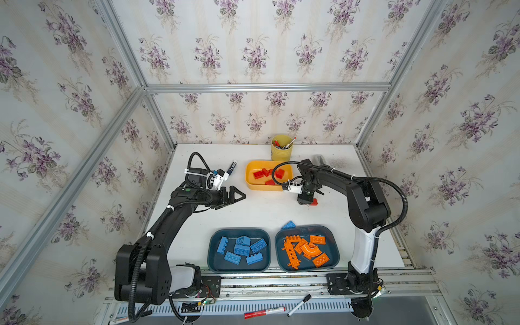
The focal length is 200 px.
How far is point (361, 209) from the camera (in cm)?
53.6
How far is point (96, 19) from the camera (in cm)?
70.1
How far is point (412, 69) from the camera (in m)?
0.89
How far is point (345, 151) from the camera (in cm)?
123.6
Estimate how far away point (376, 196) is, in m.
0.55
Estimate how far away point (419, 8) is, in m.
0.77
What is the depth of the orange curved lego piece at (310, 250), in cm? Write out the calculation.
True size ≈ 7.9 cm
Endpoints: (300, 247), (319, 253)
Size in pixels = √((319 − 300)² + (253 − 247)²) = 20 px
Distance = focal length × true size ÷ size in pixels = 200 × 7.9 ÷ 20 = 79.0 cm
